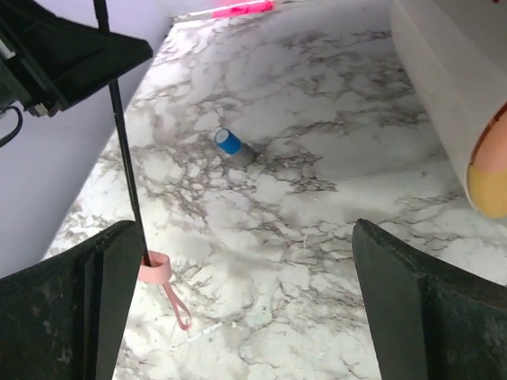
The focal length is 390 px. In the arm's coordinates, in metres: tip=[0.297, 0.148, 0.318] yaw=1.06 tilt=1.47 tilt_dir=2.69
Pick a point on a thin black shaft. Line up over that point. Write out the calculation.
Thin black shaft: at (99, 13)
Going straight down, the gripper lands at: (414, 347)
Error right in the image ≈ -0.130 m
Error up in the image ≈ 0.212 m
Image right, in the arm's axes = (cos(yaw), sin(yaw)) = (cos(1.06), sin(1.06)) = (0.489, 0.872)
Image up, in the arm's axes = (-sin(yaw), cos(yaw)) = (-0.872, 0.489)
Move = error right * image right + error up * image up = -0.130 * (0.489, 0.872) + 0.212 * (-0.872, 0.489) = (-0.248, -0.010) m
Target = tip + move = (0.297, 0.148) + (-0.248, -0.010) = (0.049, 0.138) m
Length of the move = sqrt((-0.248)^2 + (-0.010)^2) = 0.248 m
Lined up to begin with (within 0.02 m)? 0.248 >= 0.02, so no
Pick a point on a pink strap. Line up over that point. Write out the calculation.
Pink strap: at (154, 274)
Going straight down, the gripper lands at: (414, 347)
Error right in the image ≈ -0.225 m
Error up in the image ≈ 0.074 m
Image right, in the arm's axes = (cos(yaw), sin(yaw)) = (cos(1.06), sin(1.06)) = (0.489, 0.872)
Image up, in the arm's axes = (-sin(yaw), cos(yaw)) = (-0.872, 0.489)
Move = error right * image right + error up * image up = -0.225 * (0.489, 0.872) + 0.074 * (-0.872, 0.489) = (-0.175, -0.160) m
Target = tip + move = (0.297, 0.148) + (-0.175, -0.160) = (0.122, -0.012) m
Length of the move = sqrt((-0.175)^2 + (-0.160)^2) = 0.237 m
Lined up to begin with (within 0.02 m)? 0.237 >= 0.02, so no
